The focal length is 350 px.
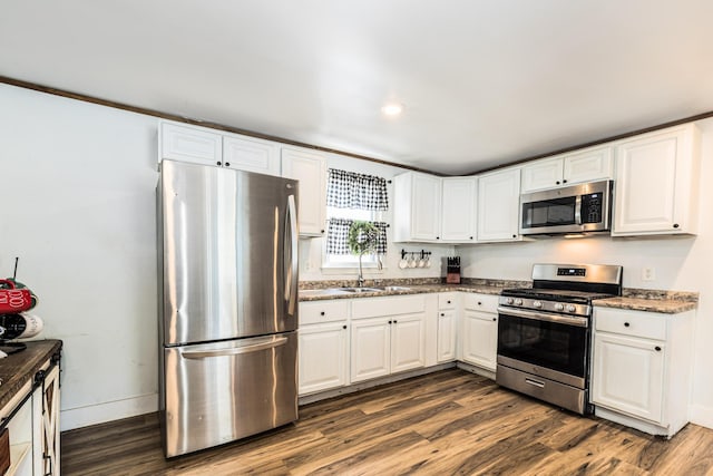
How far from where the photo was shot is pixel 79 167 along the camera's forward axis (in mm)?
2457

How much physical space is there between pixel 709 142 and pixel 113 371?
4.73 meters

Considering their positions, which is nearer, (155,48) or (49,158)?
(155,48)

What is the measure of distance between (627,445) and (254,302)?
2.66 m

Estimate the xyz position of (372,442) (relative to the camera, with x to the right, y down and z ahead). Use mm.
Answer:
(108, 1363, 2326)

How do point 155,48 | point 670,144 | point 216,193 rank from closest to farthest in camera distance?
point 155,48 → point 216,193 → point 670,144

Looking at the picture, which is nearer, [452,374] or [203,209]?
[203,209]

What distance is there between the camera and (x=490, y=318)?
11.4 feet

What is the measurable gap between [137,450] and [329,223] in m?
2.34

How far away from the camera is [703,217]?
2.63 m

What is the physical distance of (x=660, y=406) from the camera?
2377 mm

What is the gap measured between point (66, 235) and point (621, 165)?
13.9 feet

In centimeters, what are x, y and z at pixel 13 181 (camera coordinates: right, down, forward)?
(-224, -37, 228)

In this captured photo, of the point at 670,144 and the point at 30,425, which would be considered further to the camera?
the point at 670,144

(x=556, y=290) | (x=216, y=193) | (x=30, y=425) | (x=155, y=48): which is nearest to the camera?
(x=30, y=425)

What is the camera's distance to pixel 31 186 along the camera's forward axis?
232cm

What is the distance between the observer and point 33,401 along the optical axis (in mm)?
1462

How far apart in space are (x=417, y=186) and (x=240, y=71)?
7.82 feet

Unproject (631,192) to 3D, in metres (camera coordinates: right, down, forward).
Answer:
(2.21, -0.37, 2.80)

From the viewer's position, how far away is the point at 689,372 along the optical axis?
104 inches

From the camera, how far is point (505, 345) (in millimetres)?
3277

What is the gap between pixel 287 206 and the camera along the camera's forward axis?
248 cm

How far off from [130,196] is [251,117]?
3.57ft
